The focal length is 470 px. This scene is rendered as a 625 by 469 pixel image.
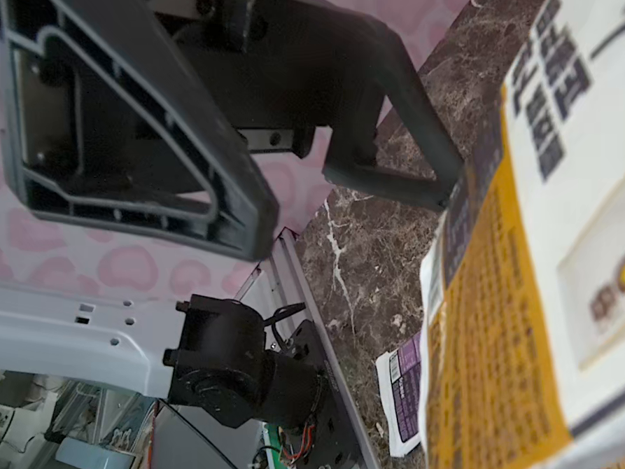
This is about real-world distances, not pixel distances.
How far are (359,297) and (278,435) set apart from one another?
0.530 feet

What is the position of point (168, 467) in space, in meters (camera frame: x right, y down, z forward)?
(-0.191, 0.306, 0.703)

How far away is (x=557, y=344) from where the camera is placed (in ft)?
0.204

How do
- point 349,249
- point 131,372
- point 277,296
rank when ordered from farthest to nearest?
point 277,296 > point 349,249 > point 131,372

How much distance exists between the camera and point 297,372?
466 millimetres

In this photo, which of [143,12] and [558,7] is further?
[143,12]

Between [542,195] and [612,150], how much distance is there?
15 millimetres

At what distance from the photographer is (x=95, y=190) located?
0.144 m

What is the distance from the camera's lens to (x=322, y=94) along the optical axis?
19.5 centimetres

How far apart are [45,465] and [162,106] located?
1.406 meters

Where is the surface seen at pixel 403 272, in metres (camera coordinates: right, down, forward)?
(0.094, 0.036, 0.473)

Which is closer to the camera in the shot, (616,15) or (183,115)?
(616,15)

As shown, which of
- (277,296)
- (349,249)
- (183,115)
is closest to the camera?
(183,115)

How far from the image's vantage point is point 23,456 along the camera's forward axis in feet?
4.144

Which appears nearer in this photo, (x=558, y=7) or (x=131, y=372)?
(x=558, y=7)

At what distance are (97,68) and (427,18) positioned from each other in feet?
2.107

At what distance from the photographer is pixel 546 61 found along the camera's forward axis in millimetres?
91

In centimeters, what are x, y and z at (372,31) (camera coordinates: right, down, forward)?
(2.5, -7.1, 18.7)

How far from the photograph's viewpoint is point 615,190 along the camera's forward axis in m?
0.061

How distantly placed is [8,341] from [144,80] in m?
0.320

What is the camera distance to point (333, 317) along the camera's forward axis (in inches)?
21.41

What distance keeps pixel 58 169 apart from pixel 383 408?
0.331 meters

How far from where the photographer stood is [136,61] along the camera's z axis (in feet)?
0.391
